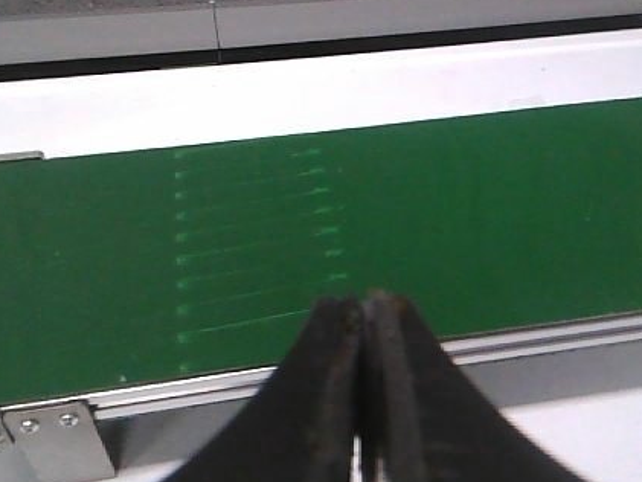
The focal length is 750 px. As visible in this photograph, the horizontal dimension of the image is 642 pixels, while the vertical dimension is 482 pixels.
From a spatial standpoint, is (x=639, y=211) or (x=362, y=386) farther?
(x=639, y=211)

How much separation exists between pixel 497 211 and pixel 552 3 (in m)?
0.282

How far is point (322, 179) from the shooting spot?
0.406 m

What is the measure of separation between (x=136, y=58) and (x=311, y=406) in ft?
1.779

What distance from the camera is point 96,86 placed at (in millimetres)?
569

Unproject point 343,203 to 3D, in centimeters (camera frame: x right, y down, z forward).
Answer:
(1.2, -2.0, 39.4)

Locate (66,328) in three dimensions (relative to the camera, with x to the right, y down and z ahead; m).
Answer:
(-0.113, 0.038, 0.347)

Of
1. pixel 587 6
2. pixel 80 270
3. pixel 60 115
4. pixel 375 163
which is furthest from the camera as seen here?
pixel 587 6

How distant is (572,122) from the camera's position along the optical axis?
0.432 metres

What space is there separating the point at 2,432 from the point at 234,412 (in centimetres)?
11.1

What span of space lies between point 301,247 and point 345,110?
20.2 centimetres

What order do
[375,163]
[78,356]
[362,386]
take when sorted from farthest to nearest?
[375,163]
[78,356]
[362,386]

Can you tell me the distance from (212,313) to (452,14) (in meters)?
0.352

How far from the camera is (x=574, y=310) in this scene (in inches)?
13.62

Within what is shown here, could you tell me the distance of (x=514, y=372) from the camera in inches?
16.02

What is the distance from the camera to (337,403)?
8.7cm

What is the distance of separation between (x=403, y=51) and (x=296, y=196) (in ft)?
0.820

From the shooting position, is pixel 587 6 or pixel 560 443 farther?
pixel 587 6

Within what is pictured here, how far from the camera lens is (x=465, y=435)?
0.259 ft

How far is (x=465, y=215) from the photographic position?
1.267 feet

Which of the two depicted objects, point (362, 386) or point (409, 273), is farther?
point (409, 273)

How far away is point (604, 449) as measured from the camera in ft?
1.237

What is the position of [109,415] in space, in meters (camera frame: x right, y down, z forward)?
(-0.090, 0.074, 0.335)
